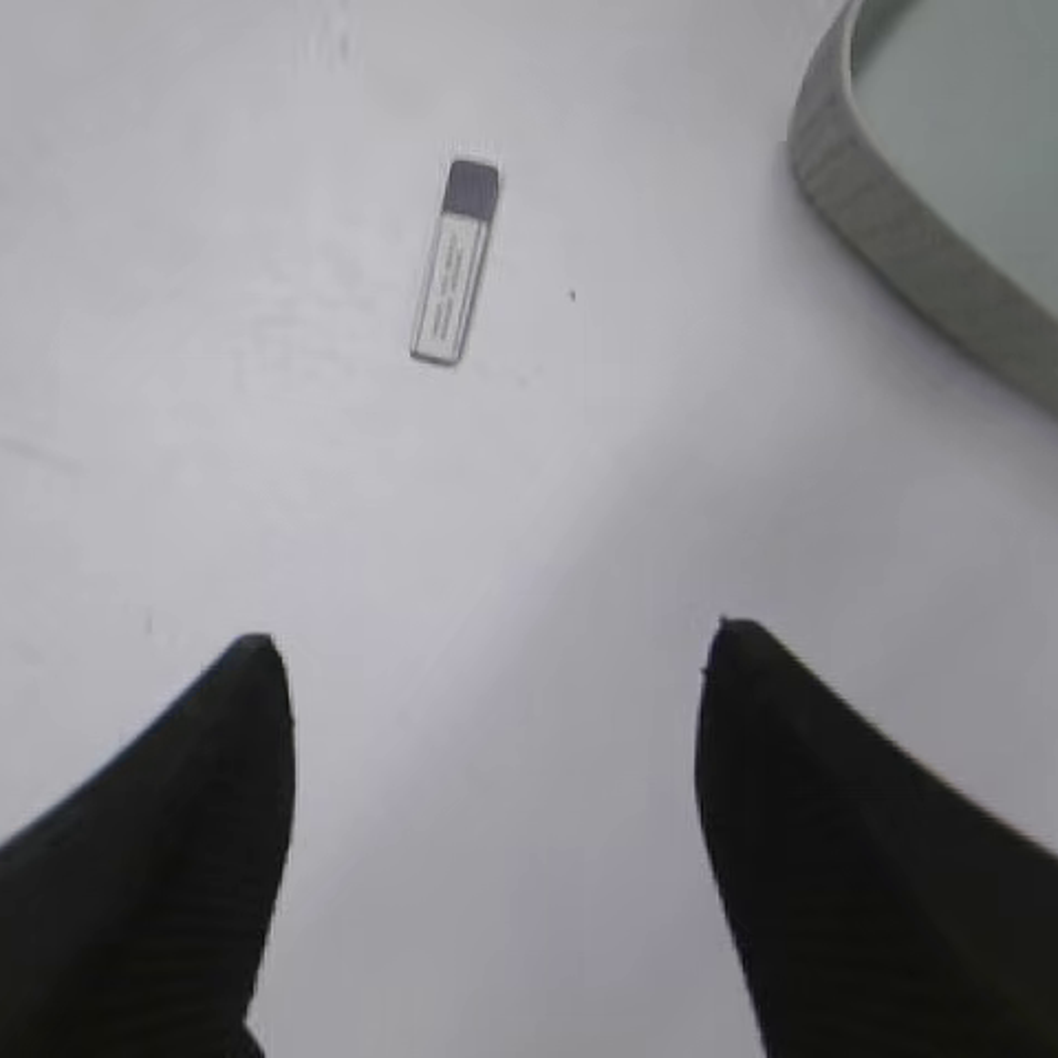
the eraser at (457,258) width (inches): 0.7
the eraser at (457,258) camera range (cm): 33.2
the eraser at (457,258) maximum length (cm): 6.3
